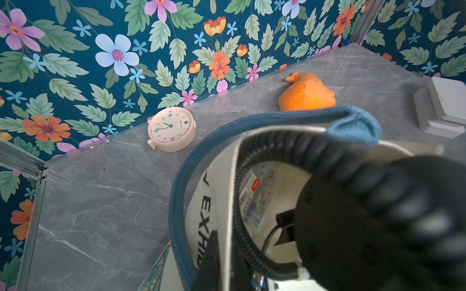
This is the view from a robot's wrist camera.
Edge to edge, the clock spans 13.1 cm.
